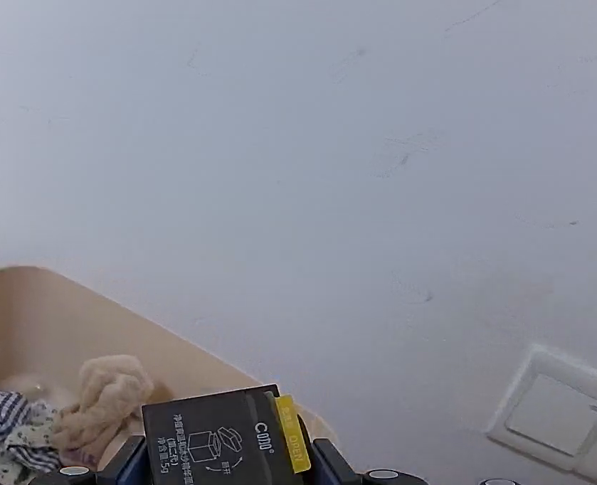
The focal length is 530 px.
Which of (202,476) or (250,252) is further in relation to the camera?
(250,252)

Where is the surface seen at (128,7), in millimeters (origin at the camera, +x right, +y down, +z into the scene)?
(-123, -184, 362)

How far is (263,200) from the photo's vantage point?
0.376 metres

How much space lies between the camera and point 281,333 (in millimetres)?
396

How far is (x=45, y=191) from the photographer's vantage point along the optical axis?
417 millimetres

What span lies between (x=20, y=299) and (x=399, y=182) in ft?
0.972

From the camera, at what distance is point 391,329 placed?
1.230 feet

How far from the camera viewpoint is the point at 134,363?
32.7 cm

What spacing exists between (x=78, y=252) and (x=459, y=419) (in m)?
0.338

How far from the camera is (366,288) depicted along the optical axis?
373 mm

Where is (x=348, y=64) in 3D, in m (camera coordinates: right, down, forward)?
(0.035, -0.120, 0.340)

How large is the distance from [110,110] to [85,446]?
25.0cm

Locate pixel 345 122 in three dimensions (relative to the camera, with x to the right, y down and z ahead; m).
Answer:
(0.032, -0.081, 0.349)

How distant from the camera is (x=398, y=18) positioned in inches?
12.77

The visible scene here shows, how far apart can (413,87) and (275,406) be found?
0.267m

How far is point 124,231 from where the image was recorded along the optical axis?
40.9 centimetres

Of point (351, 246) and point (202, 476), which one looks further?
point (351, 246)

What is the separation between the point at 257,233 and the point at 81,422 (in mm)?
180

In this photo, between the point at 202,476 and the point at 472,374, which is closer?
the point at 202,476

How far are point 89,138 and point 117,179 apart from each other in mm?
42

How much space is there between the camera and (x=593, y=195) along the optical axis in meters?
0.316
